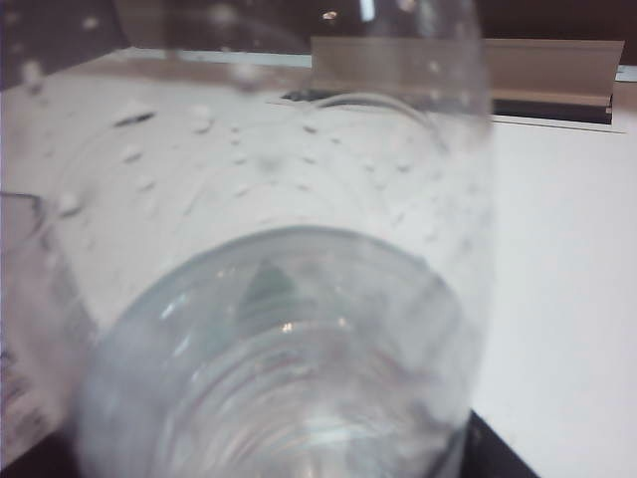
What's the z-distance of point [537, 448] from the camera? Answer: Maybe 18.3 cm.
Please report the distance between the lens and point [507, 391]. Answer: 20.5 cm.
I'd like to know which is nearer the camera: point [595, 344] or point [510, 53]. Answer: Point [595, 344] is the nearer one.
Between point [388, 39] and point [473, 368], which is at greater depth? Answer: Point [388, 39] is deeper.
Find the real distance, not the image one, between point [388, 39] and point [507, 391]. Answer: Roughly 49.8 cm in a straight line.
